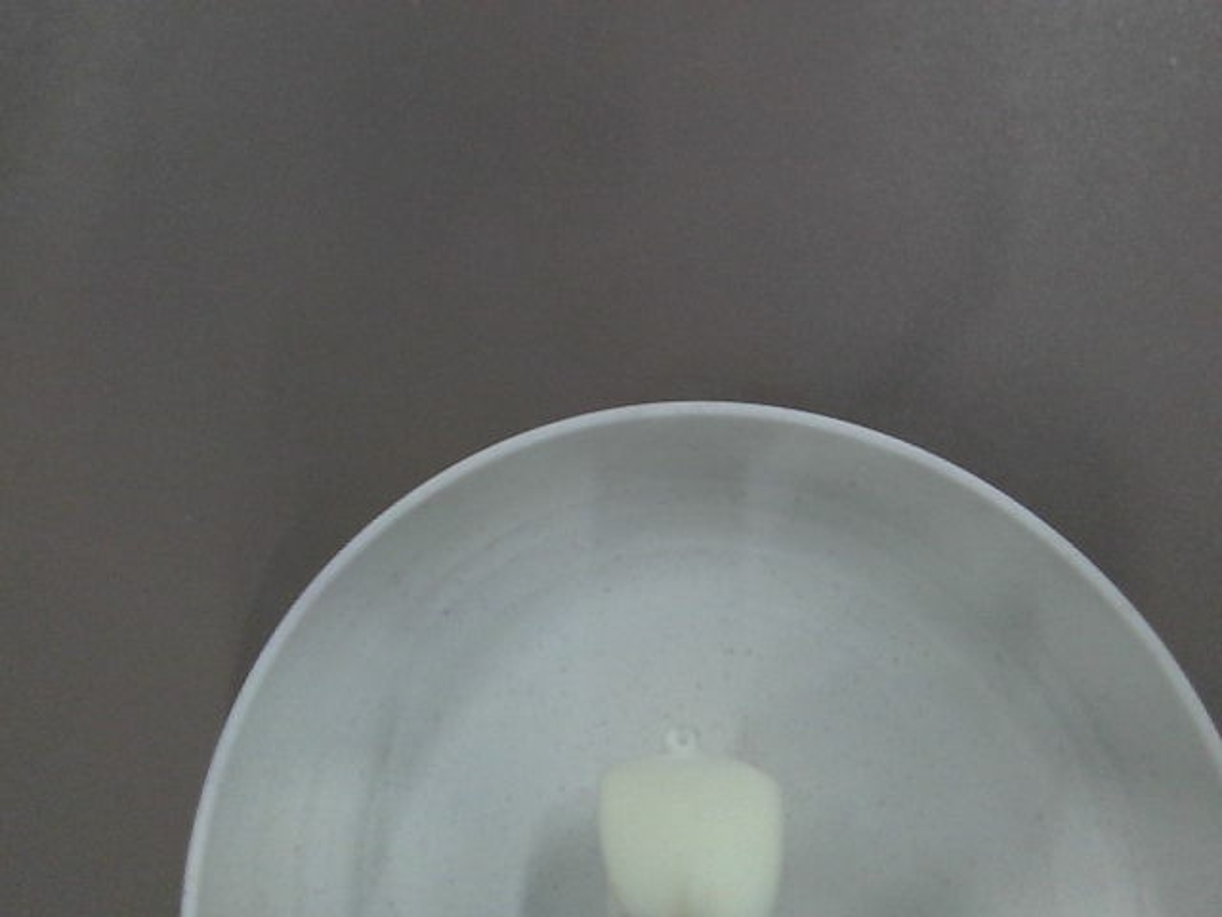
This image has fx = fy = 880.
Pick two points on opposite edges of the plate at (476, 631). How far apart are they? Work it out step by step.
Actual size ≈ 17.0 cm
Edges: (258, 660), (1171, 660)
Size in the image = 1171 − 258 = 913 px
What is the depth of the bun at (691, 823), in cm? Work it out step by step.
Actual size ≈ 3.5 cm
Edges: (598, 823), (783, 823)
Size in the image = 783 − 598 = 185 px
Depth = focal length × actual size / size in the image = 880 × 3.5 / 185 = 16.6 cm
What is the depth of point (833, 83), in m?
0.20
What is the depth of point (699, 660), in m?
0.19
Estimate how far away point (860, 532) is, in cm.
18.0
